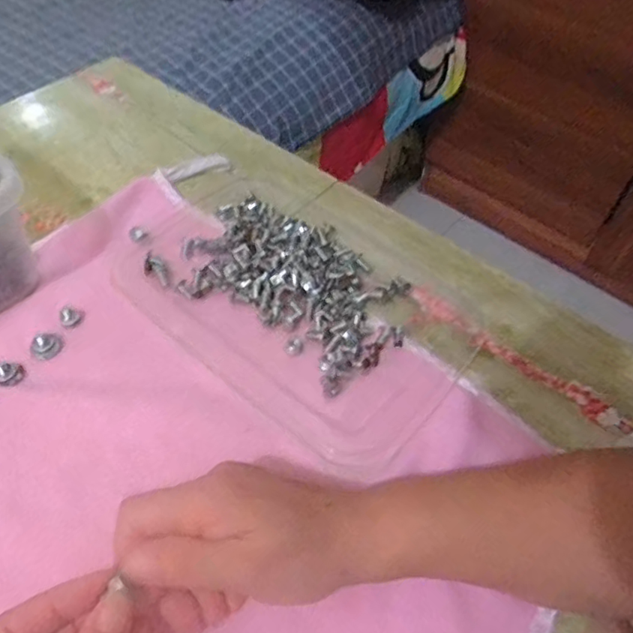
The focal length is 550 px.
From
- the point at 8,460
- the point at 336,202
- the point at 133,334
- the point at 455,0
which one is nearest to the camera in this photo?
the point at 8,460

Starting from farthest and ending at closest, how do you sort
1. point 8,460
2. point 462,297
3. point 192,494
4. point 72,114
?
point 72,114 → point 462,297 → point 8,460 → point 192,494

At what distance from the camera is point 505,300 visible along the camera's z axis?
0.39 metres

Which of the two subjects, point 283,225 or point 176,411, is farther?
point 283,225

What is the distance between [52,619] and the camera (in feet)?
0.71

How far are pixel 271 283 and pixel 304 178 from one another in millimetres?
130

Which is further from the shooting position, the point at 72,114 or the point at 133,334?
the point at 72,114

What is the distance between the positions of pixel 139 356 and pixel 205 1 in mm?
723

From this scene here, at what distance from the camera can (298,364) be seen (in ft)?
1.12

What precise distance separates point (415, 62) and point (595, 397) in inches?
30.86

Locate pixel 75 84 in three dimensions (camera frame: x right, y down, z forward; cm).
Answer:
(-23.4, -22.5, 53.0)

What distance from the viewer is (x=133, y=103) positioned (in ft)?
1.68

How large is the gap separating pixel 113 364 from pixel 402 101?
869 mm

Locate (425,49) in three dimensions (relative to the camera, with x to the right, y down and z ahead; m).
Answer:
(0.187, -0.458, 0.953)

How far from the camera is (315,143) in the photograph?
0.85m

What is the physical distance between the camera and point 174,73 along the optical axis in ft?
2.35

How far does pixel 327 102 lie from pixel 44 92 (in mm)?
433

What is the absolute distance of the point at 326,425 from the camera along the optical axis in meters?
0.32

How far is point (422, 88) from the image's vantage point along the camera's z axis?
1067 mm

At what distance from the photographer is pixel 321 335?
13.83 inches

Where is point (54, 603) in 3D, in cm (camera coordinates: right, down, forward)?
(-10.5, 11.5, 22.0)

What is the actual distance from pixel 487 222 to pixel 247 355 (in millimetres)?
1578

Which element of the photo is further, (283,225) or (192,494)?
(283,225)
